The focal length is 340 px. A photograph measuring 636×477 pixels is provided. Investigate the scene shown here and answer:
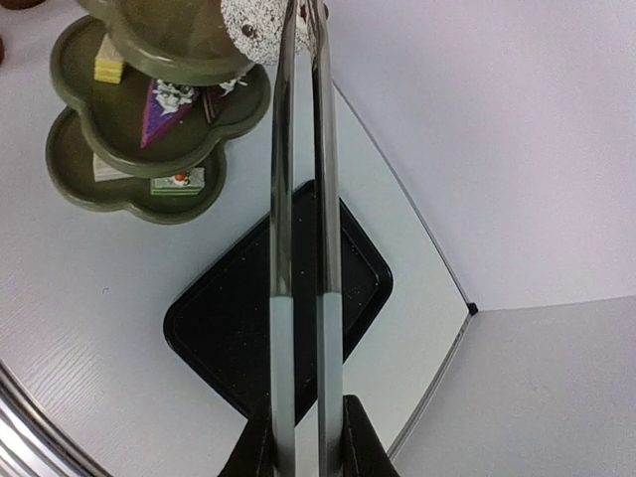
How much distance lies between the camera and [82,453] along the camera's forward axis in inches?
11.42

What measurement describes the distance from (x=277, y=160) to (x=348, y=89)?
62.5cm

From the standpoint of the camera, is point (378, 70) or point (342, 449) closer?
point (342, 449)

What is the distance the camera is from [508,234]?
1.998 feet

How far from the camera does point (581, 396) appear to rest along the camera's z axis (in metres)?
0.411

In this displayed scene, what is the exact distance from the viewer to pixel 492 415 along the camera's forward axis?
517 mm

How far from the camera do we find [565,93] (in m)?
0.392

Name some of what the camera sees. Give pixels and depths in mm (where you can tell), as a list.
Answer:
- white speckled pastry (253, 25)
- black tray (248, 328): 448 mm

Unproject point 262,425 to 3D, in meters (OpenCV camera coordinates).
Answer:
(-0.012, 0.047, 0.078)

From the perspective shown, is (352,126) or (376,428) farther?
(352,126)

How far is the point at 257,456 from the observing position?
66 millimetres

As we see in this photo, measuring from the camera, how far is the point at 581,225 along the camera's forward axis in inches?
19.33

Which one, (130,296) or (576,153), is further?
(576,153)

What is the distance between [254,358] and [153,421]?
0.163 metres

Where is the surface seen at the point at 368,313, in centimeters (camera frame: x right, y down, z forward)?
(9.5, 12.4, 55.6)

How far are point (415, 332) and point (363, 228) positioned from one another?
0.774 ft

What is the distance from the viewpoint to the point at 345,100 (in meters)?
0.644

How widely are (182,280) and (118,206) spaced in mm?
123
